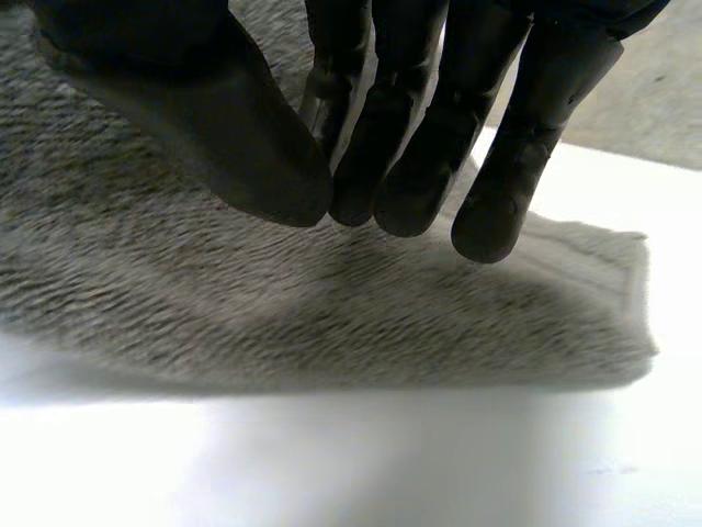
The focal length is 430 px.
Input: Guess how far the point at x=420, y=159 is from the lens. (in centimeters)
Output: I'd say 11.4 cm.
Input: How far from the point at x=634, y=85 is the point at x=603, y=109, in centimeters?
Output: I get 4.6 cm.
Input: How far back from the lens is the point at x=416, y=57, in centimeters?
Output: Roughly 12.6 cm from the viewpoint.
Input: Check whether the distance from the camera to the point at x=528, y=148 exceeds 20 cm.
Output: no
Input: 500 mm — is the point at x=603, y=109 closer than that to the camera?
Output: no
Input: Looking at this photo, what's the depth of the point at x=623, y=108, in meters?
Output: Around 0.586 m.
